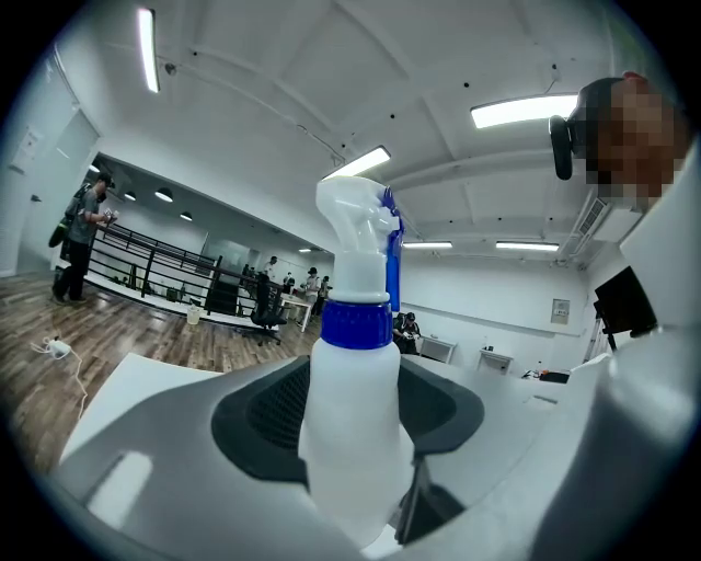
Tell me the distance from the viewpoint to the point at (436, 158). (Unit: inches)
79.0
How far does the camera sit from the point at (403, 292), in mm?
4920
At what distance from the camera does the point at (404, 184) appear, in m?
2.669
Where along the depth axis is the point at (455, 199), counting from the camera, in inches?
102.4
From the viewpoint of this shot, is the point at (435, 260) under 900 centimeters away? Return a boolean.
True
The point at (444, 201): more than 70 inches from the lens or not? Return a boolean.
True
